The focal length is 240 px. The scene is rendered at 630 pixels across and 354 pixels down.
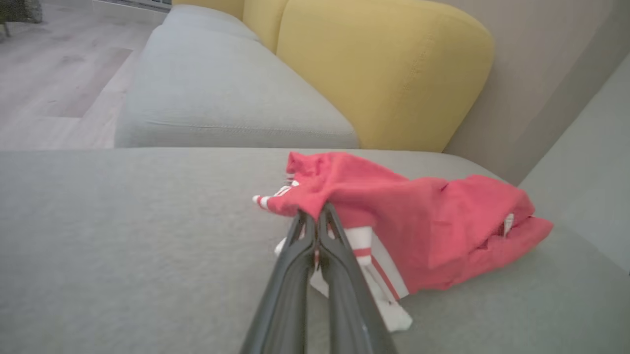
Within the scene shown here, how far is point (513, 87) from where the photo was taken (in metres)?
0.645

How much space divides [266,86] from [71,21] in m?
2.770

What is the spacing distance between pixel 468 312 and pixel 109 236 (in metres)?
0.330

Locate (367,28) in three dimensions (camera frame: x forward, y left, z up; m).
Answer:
(0.701, -0.154, 0.473)

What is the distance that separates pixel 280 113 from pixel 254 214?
38.1 cm

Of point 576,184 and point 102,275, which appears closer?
point 102,275

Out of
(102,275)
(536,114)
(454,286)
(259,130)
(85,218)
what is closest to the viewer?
(102,275)

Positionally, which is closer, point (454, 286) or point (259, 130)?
point (454, 286)

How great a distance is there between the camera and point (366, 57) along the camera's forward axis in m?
0.696

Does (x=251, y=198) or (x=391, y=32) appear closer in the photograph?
(x=251, y=198)

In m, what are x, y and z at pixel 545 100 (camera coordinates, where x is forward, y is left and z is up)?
(0.582, -0.582, 0.221)

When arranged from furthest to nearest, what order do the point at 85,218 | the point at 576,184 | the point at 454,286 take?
the point at 576,184
the point at 454,286
the point at 85,218

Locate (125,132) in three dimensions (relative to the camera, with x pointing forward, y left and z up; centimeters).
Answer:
(43.7, 35.4, 10.3)

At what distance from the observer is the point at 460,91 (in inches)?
25.61

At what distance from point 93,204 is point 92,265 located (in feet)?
0.236

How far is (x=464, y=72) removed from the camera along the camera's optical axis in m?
0.613

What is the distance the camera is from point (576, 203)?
2.322 ft

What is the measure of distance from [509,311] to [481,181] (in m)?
0.140

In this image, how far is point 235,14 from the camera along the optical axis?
7.318 ft

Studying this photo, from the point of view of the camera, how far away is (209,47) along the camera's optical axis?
0.837 m

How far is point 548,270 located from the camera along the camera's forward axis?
0.319 meters

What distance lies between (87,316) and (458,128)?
92.6 cm

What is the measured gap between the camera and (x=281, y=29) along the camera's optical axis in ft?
4.419
